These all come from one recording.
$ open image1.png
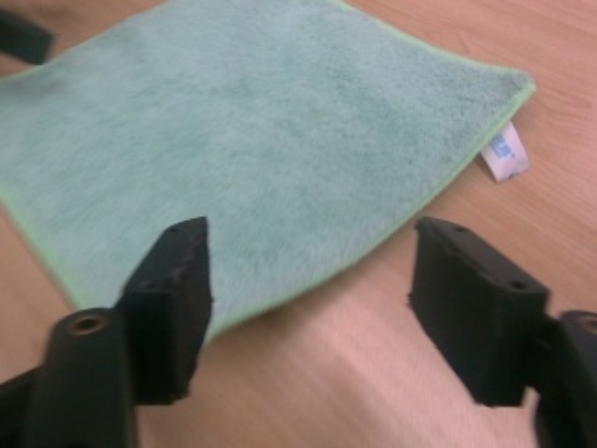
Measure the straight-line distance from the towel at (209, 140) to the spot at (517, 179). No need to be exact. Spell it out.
Sixteen centimetres
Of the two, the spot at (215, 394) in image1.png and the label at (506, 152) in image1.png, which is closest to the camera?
The spot at (215, 394) in image1.png
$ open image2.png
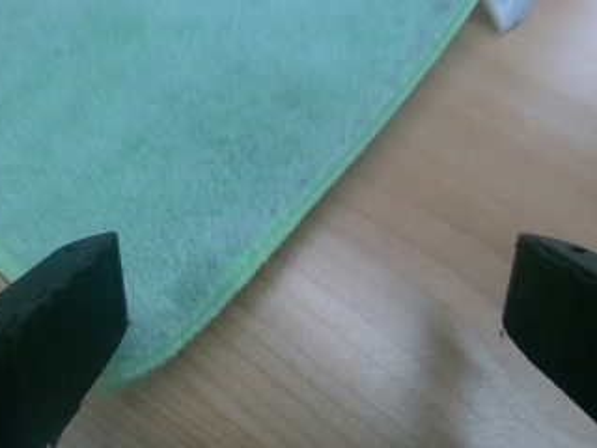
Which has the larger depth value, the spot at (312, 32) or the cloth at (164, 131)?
The spot at (312, 32)
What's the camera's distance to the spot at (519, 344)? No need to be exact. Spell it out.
Nine centimetres
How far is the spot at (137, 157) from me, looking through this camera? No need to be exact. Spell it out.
Fourteen centimetres
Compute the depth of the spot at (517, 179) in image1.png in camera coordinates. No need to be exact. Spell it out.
Twenty-one centimetres
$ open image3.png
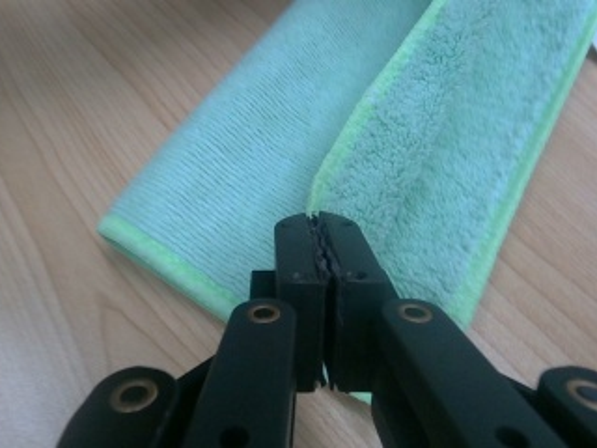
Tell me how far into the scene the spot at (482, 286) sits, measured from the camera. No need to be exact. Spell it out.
Fourteen centimetres
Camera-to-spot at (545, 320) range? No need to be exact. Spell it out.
Fourteen centimetres
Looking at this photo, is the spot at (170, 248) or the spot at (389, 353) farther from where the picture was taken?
The spot at (170, 248)
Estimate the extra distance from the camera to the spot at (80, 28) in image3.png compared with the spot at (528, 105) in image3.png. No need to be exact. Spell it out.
Three centimetres
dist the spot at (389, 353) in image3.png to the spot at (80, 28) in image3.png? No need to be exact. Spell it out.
Twenty-two centimetres
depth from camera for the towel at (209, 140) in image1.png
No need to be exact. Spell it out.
Twenty-three centimetres
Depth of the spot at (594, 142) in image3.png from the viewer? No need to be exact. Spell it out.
Seventeen centimetres
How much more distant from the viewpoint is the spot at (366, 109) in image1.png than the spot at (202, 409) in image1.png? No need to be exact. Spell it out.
Eight centimetres
